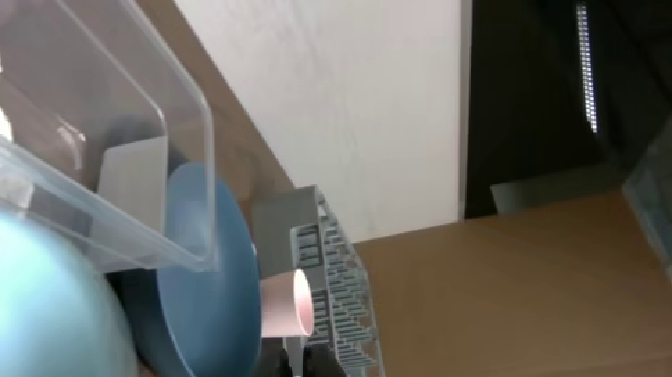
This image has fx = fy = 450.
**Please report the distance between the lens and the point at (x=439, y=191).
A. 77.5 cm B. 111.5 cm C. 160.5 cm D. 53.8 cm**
B

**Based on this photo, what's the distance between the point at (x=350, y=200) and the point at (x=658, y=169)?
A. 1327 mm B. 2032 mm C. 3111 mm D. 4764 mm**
B

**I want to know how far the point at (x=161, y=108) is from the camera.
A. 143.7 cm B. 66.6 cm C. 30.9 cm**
C

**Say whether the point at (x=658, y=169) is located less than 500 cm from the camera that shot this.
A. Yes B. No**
A

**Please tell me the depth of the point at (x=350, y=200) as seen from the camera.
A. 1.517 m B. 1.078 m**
B

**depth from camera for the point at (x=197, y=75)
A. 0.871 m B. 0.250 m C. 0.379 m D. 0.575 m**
D

